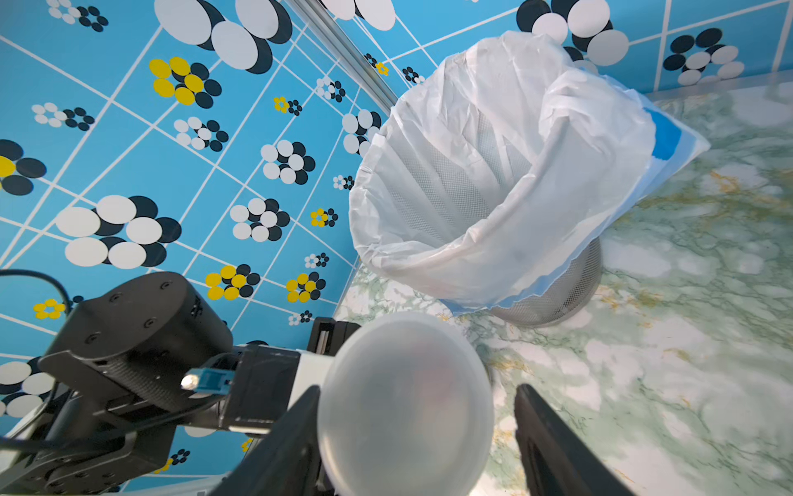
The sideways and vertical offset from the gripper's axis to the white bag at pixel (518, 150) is 13 cm right and 3 cm up.
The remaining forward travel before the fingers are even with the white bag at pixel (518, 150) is 29 cm.
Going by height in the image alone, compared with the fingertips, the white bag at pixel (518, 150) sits higher.
